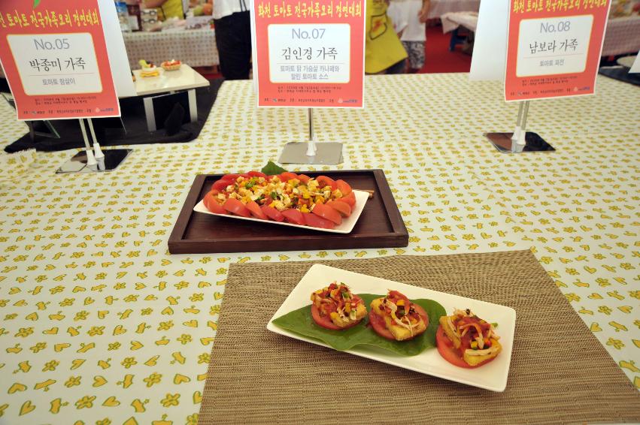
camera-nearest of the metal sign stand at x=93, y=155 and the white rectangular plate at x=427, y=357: white rectangular plate
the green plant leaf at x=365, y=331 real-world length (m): 0.194
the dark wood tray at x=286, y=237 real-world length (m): 0.356
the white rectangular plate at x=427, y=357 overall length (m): 0.281
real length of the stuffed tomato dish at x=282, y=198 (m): 0.230
